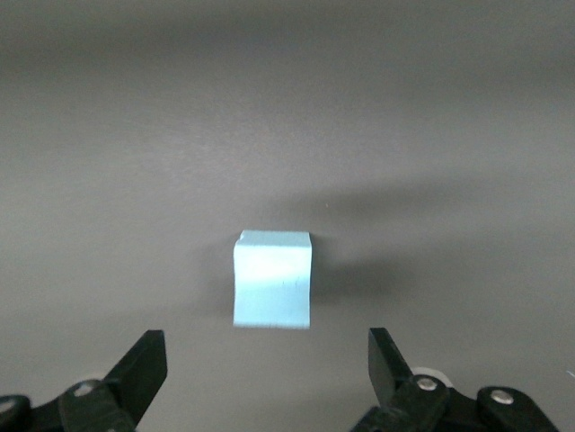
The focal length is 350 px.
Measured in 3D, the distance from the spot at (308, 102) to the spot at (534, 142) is 0.196 metres.
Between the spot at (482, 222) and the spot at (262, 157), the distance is 0.201 metres.
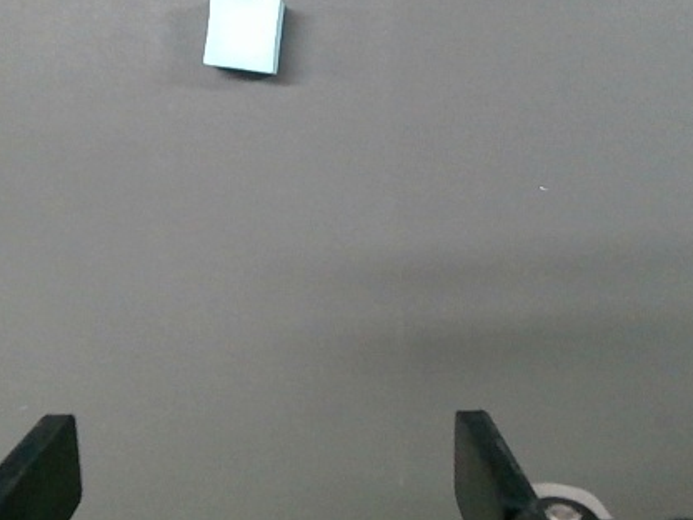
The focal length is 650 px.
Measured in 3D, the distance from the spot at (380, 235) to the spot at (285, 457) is 0.246 metres.
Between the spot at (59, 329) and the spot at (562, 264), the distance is 0.491 metres.
